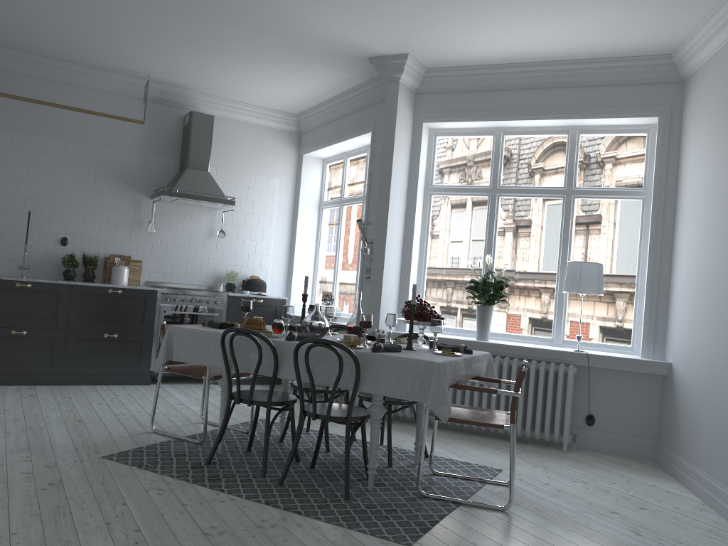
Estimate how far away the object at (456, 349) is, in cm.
426.2
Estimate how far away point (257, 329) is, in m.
4.57
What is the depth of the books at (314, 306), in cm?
729.8
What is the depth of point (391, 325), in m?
4.42
